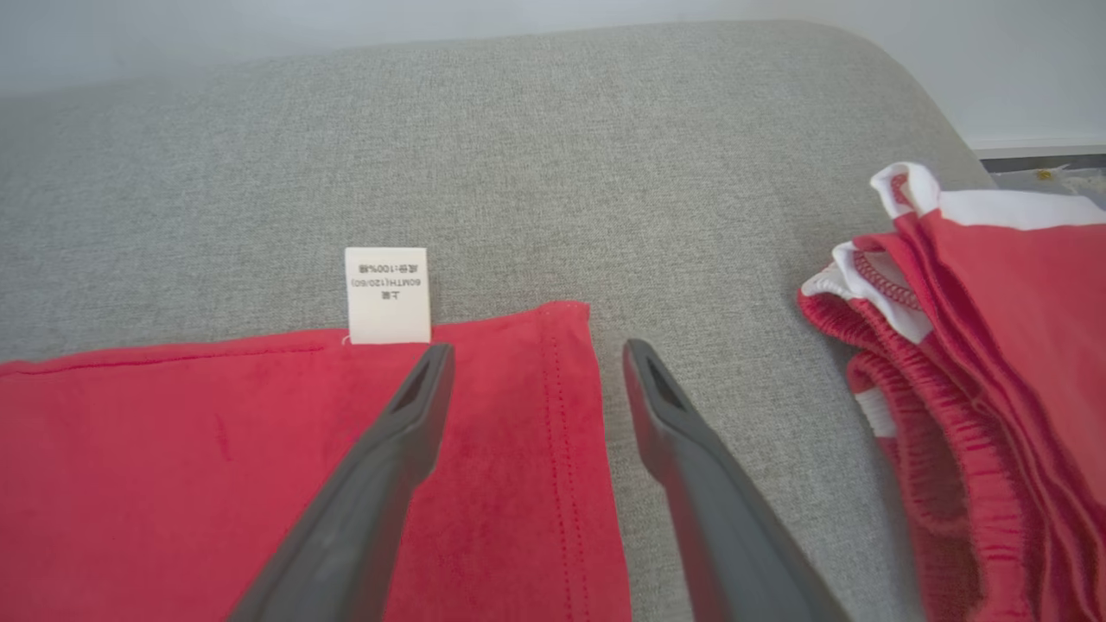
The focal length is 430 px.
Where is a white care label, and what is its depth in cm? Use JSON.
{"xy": [385, 270], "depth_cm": 13.9}
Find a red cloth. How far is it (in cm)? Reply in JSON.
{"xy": [174, 443], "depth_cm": 13.6}
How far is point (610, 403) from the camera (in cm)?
15.1
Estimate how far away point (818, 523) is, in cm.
14.1
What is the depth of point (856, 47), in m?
0.274
